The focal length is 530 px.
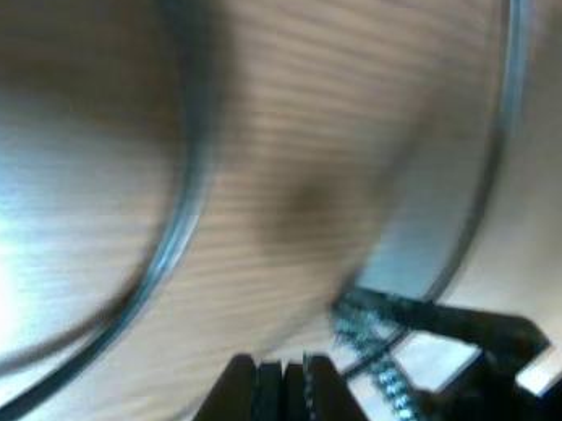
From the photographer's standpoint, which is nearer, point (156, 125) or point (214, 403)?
point (214, 403)

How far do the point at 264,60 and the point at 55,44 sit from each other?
0.148 ft

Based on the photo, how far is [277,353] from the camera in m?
0.190

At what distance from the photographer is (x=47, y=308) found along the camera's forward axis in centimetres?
11.6

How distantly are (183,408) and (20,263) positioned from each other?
0.088 m

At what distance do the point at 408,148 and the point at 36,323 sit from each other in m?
0.119

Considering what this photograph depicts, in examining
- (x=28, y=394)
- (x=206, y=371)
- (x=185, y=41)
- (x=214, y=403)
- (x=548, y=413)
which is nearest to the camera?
(x=214, y=403)

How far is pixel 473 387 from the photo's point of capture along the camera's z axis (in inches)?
7.90

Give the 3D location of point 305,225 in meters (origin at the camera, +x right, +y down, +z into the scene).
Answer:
(0.007, 0.005, 0.159)

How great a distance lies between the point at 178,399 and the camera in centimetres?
16.7

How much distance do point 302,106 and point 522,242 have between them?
0.699 ft

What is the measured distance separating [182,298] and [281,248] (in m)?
0.033

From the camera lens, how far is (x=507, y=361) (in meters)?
0.192

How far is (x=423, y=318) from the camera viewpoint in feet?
0.614

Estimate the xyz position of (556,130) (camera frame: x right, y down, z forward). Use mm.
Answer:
(126, -37, 239)

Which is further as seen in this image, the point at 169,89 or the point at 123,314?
the point at 123,314

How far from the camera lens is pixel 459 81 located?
0.553 ft

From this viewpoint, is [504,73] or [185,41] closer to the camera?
[185,41]

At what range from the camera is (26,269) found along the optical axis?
0.107 m

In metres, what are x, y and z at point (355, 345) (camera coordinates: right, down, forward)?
(0.027, 0.050, 0.195)

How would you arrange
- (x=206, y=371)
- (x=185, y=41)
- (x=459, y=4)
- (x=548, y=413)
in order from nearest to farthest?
1. (x=185, y=41)
2. (x=459, y=4)
3. (x=206, y=371)
4. (x=548, y=413)

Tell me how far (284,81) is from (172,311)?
0.222 ft

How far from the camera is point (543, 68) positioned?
0.199 meters
